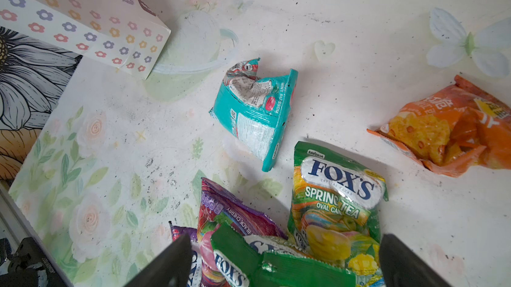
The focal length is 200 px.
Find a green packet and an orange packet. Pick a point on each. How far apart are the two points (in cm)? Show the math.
Green packet: at (272, 275), depth ≈ 17.1 cm
Orange packet: at (455, 130), depth ≈ 18.6 cm
Offset across the image ≈ 20.0 cm
Depth offset = 18.6 - 17.1 = 1.5 cm
Distance = sqrt(offset across the image^2 + depth offset^2) = sqrt(20.0^2 + 1.5^2) = 20.1 cm
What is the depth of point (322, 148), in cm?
27.8
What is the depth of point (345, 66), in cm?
30.6
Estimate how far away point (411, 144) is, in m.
0.213
